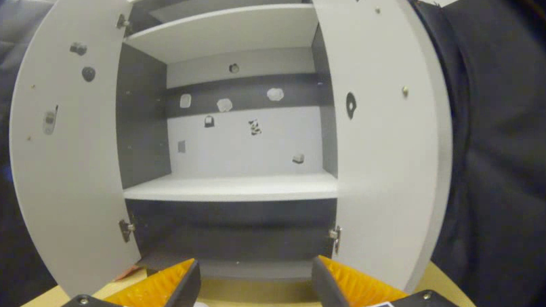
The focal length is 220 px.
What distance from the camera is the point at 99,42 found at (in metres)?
0.29

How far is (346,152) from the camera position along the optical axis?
1.065 feet

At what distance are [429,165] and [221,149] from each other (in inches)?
24.28

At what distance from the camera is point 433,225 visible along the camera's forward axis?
0.12 metres

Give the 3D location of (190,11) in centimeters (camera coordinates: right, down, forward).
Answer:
(-24.9, -53.6, 52.1)

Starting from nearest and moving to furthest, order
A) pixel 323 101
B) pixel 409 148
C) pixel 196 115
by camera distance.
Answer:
pixel 409 148, pixel 323 101, pixel 196 115

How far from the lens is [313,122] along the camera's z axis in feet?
2.16

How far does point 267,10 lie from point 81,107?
44.7 centimetres

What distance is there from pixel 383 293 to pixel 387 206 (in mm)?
122

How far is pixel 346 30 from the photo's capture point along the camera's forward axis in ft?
0.79

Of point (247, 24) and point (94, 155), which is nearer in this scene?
point (94, 155)

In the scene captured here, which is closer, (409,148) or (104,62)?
(409,148)

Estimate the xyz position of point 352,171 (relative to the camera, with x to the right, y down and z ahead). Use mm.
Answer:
(116, 27, 297)

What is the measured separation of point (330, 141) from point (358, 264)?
0.34 metres

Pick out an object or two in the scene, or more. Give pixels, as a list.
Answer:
- shoe cabinet [232,186]

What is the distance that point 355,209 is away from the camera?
281 mm

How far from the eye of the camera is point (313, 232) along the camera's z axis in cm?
56.3

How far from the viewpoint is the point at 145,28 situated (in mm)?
461
